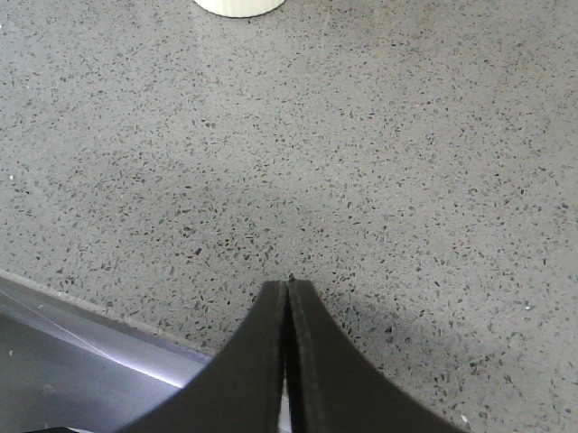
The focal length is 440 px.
| point 259,122 depth estimate | 26.6 cm. |
| point 138,18 or point 483,367 in front | Point 483,367. |
| farther from camera (point 531,333 vs point 359,140) | Point 359,140. |
| point 186,281 observed depth | 21.7 cm. |
| camera-to-point 288,223 distance | 23.2 cm. |
